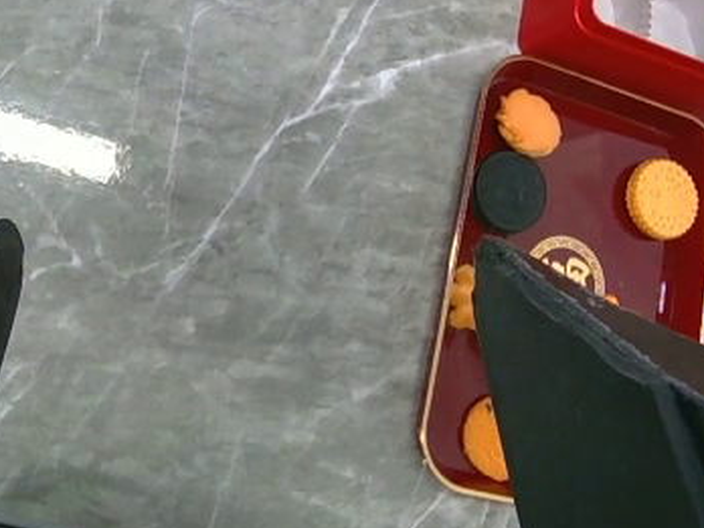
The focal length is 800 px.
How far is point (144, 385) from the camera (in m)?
0.383
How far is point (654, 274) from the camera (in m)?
0.472
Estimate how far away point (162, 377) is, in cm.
38.6
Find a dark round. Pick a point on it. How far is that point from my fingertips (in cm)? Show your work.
Where the fingertips would meet: pixel (244, 251), depth: about 14.9 cm
Dark round: pixel (510, 181), depth: about 43.9 cm
Ahead = object depth - fingertip depth = 43.9 - 14.9 = 29.0 cm
Right of the fingertips: about 13.6 cm
Down from the fingertips: about -0.4 cm
Total distance = sqrt(ahead^2 + right^2 + down^2) = sqrt(29.0^2 + 13.6^2 + (-0.4)^2) = 32.0 cm
